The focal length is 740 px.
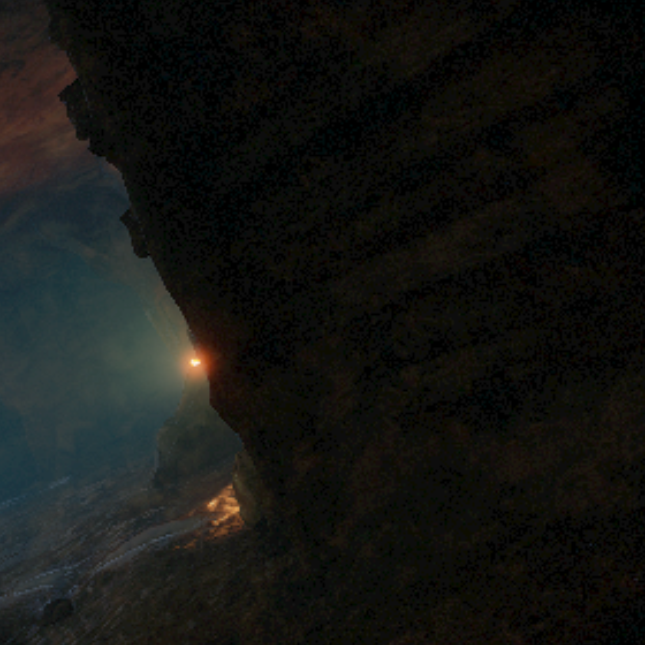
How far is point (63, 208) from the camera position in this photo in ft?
48.9

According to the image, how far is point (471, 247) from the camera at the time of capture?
11.0 feet

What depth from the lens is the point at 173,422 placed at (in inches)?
437

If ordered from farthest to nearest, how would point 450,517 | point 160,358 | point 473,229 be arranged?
point 160,358, point 450,517, point 473,229

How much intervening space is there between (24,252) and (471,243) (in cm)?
1474

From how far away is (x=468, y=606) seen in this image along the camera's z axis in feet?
10.2

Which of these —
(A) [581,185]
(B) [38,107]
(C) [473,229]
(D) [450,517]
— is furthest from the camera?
(B) [38,107]

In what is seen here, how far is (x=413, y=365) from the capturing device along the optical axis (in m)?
3.60

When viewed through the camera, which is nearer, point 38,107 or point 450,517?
point 450,517

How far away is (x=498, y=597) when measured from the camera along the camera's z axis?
10.1ft

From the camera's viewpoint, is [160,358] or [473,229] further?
[160,358]

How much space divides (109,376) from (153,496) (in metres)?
12.7

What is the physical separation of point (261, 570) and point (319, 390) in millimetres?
1369

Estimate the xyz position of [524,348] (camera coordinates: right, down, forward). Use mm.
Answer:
(884, 145, 3308)

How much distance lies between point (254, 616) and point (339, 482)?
0.89 meters

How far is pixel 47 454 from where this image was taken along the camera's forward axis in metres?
18.7

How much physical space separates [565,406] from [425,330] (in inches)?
30.5

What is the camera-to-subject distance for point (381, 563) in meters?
3.58

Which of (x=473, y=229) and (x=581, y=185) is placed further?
(x=473, y=229)

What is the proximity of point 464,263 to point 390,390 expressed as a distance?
2.35ft

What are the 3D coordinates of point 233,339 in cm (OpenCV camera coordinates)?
(-44, 11, 376)

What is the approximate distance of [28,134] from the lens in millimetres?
10623

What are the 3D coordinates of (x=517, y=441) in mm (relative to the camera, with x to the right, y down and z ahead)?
(977, 613, 3673)
